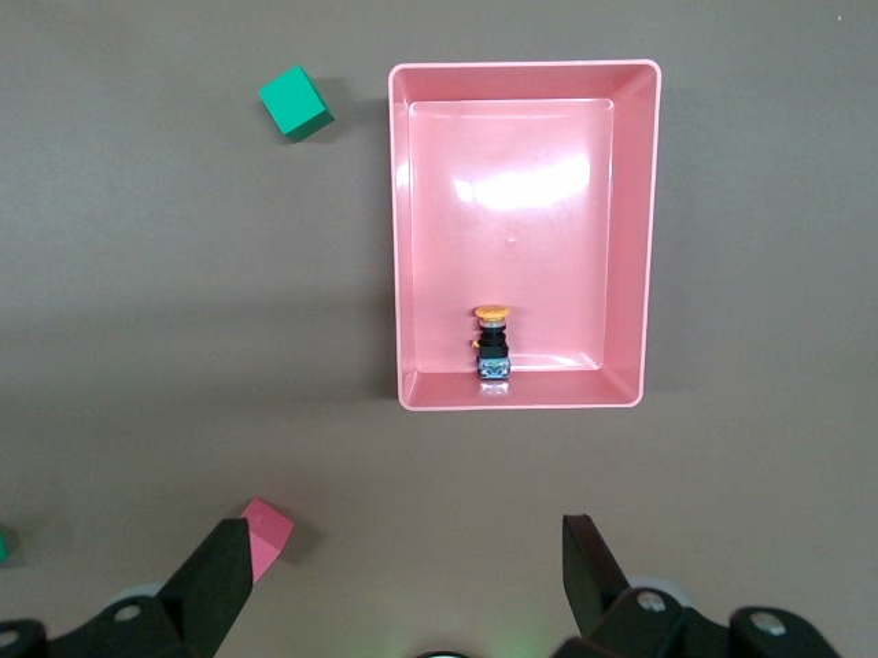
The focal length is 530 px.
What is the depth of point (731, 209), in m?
0.58
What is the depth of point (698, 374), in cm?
62.0
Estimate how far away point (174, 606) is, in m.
0.11
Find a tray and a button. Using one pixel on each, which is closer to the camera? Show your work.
Tray: at (398, 233), depth: about 50.6 cm
Button: at (490, 344), depth: about 58.5 cm
Depths: 50.6 < 58.5
Closer to the camera: tray
